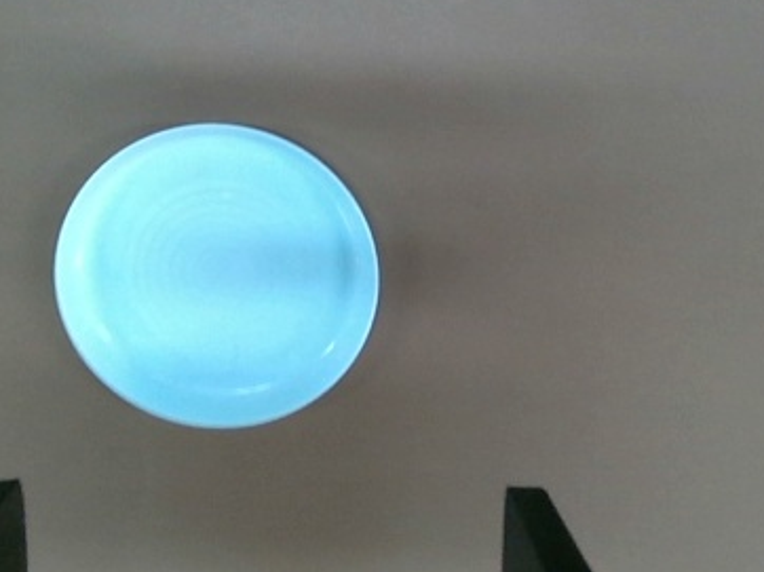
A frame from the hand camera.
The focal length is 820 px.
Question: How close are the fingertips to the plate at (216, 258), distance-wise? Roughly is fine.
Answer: About 325 mm

